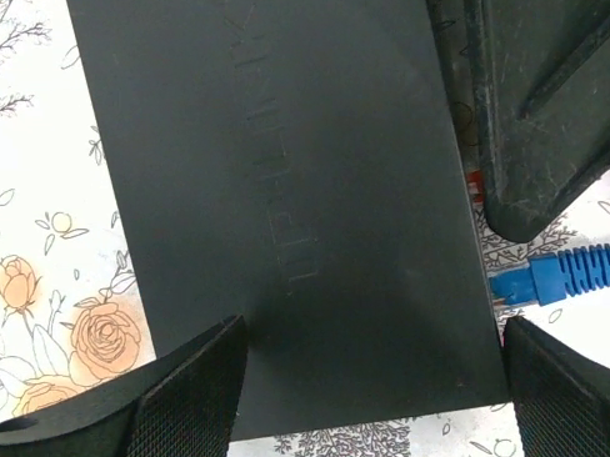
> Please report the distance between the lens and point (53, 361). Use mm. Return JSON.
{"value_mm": 207}
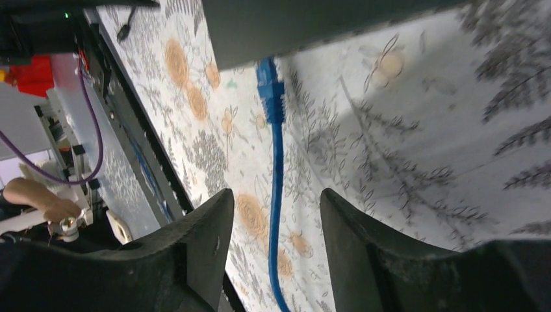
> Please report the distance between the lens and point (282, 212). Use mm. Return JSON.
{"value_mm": 202}
